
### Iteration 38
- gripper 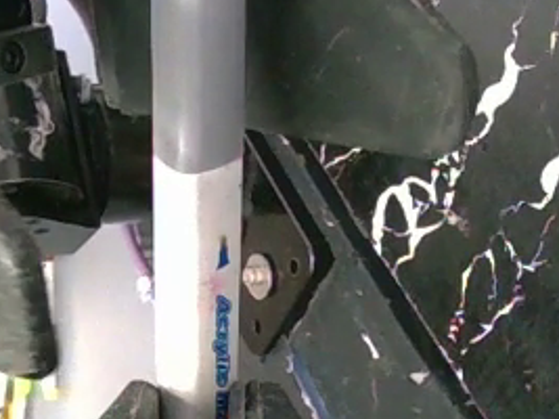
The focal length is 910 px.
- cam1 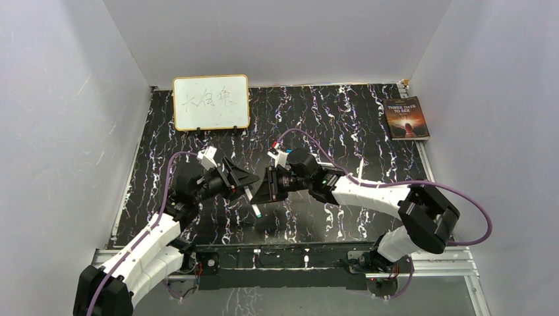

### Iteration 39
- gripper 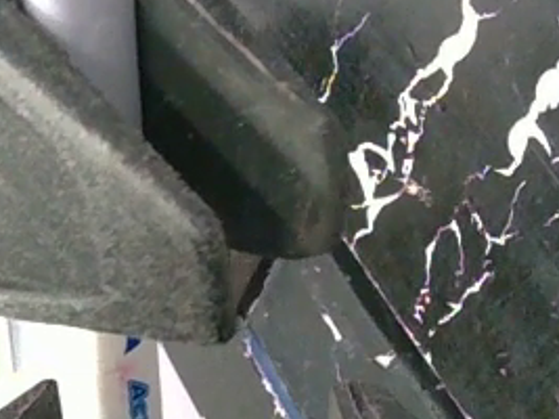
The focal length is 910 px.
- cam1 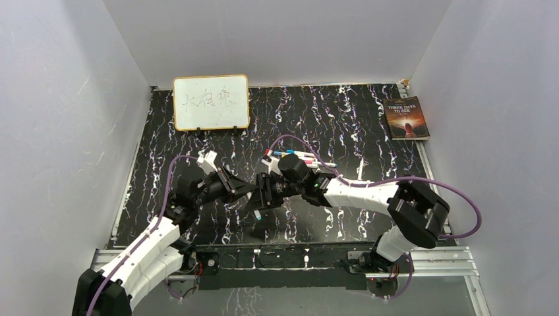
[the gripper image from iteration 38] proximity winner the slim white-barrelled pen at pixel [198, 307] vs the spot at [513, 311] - the slim white-barrelled pen at pixel [198, 307]
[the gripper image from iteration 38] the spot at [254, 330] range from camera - 0.40m
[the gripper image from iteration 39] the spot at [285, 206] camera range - 0.09m
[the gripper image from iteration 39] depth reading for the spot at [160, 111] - 0.10m
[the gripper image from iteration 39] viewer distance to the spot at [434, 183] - 0.27m
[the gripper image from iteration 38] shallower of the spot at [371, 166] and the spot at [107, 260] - the spot at [371, 166]
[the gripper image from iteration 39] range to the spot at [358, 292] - 0.30m
